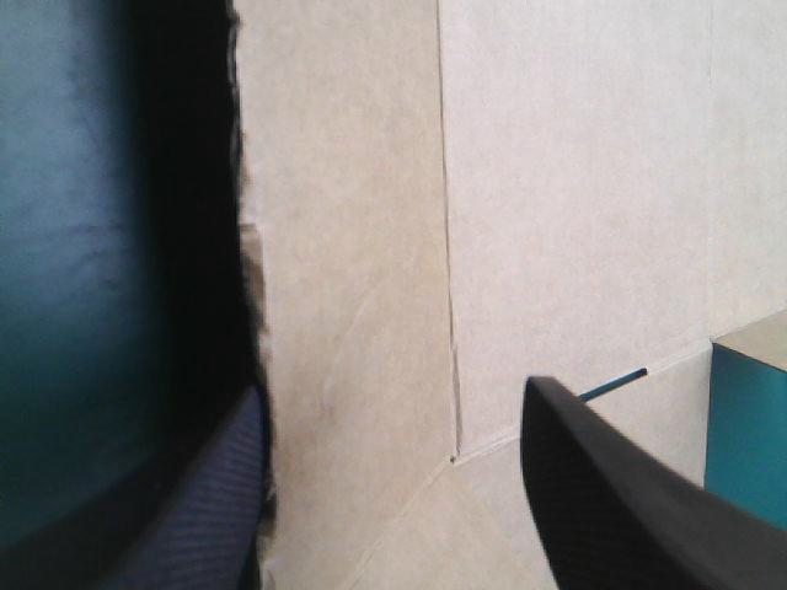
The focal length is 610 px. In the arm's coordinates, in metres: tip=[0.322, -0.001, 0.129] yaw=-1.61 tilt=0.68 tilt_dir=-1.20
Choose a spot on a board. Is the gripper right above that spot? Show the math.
Board: at (566, 184)
Going straight down, the gripper lands at: (266, 364)
Offset right in the picture ≈ 0.131 m
Offset up in the picture ≈ 0.047 m
Picture right, in the arm's axes = (cos(yaw), sin(yaw)) = (cos(-1.61), sin(-1.61)) = (-0.039, -0.999)
Picture up, in the arm's axes = (-sin(yaw), cos(yaw)) = (0.999, -0.039)
Move = offset right * picture right + offset up * picture up = 0.131 * (-0.039, -0.999) + 0.047 * (0.999, -0.039) = (0.042, -0.133) m
Goal = tip + move = (0.322, -0.001) + (0.042, -0.133) = (0.364, -0.134) m
Length of the move = sqrt(0.042^2 + (-0.133)^2) = 0.139 m
Lined up (within 0.02 m)? 0.139 >= 0.02, so no
